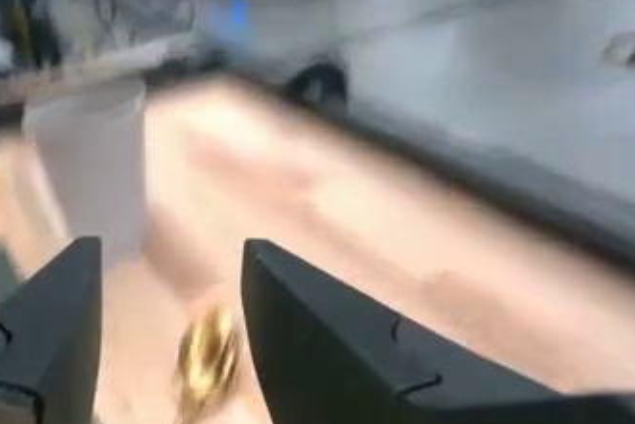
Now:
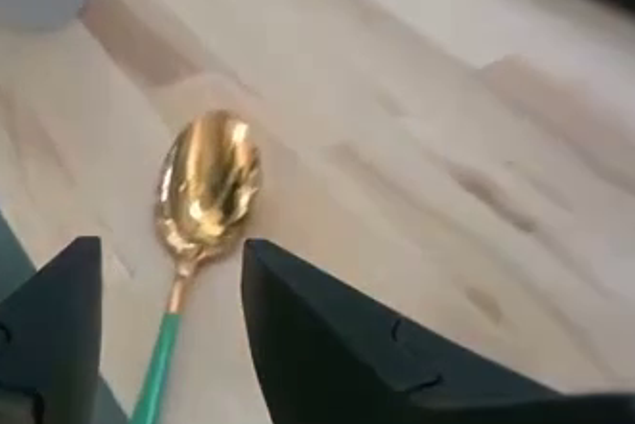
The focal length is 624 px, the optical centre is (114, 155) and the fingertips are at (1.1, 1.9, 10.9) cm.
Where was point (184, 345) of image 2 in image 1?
out of view
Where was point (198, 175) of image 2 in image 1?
[199, 347]
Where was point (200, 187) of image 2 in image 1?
[200, 355]
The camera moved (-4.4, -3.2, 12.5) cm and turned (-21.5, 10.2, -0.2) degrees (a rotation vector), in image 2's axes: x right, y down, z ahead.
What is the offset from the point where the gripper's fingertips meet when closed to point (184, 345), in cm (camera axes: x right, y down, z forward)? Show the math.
Same point in image 1: out of view, so can't triangulate
Depth: about 18.0 cm
Right of the camera = (x - centre x) * depth / focal length = (184 - 114) * 18.0 / 624 = 2.0 cm
Down from the camera = (y - centre y) * depth / focal length = (345 - 155) * 18.0 / 624 = 5.5 cm
Offset = (right, down, depth) - fingertips = (2.0, 5.5, 18.0) - (1.1, 1.9, 10.9) = (0.9, 3.6, 7.1) cm
Between the fingers? no
